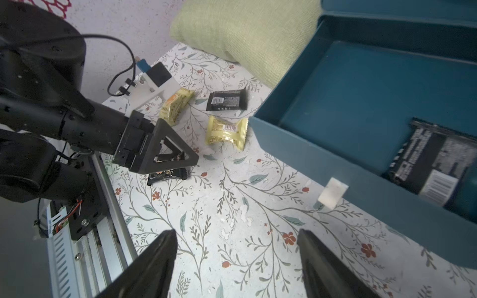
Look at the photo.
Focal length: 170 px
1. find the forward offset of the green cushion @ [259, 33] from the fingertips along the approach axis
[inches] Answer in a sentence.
The approach depth from the fingertips to the green cushion @ [259, 33] is about 10.5 inches.
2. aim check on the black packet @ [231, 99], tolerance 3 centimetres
Yes.
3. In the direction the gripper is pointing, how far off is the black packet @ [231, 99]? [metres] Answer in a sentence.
The approach depth from the fingertips to the black packet @ [231, 99] is about 0.294 metres.
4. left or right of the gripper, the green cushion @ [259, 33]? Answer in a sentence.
For alignment with the green cushion @ [259, 33], the direction of travel is right.
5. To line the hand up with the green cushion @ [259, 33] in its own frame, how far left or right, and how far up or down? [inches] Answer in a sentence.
To line the gripper up with the green cushion @ [259, 33] in its own frame, it should move 1.4 inches to the right and 4.7 inches up.
